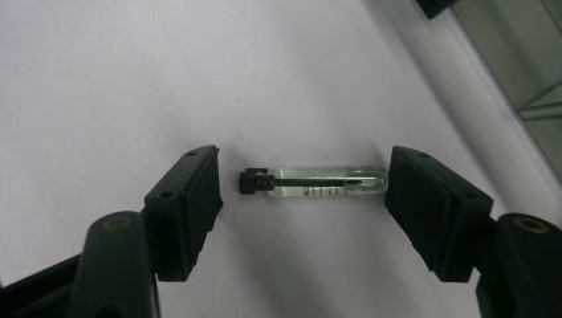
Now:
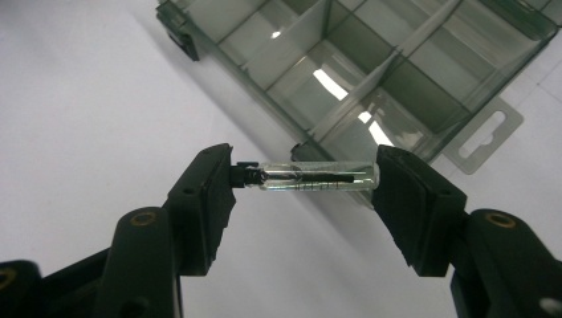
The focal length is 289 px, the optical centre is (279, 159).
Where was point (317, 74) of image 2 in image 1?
out of view
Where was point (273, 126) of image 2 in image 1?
[537, 171]
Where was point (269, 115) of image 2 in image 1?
[535, 151]
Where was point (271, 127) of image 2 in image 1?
[531, 172]
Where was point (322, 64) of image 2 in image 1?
out of view
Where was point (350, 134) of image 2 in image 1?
out of view
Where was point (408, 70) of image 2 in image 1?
out of view
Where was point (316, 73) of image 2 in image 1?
out of view
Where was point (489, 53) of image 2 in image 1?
out of view
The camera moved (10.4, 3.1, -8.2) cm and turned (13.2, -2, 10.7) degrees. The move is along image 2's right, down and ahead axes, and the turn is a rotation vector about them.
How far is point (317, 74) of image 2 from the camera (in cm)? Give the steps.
Same point in image 1: out of view, so can't triangulate
Depth ≈ 18.6 cm
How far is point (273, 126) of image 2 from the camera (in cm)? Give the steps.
Same point in image 1: (537, 171)
Lens distortion: small
Without the rotation = (537, 171) rotated by (-13.2, 2, -10.7) degrees = (564, 188)
Shift in x = 564 - 273 = 291 px
Pixels from centre = 564 - 279 = 285 px
Depth = (focal length * move right - pixels from centre * move ahead) / shift = (289 * 10.4 - 285 * (-8.2)) / 291 = (3005.6 - (-2337)) / 291 = 5342.6 / 291 = 18.4 cm
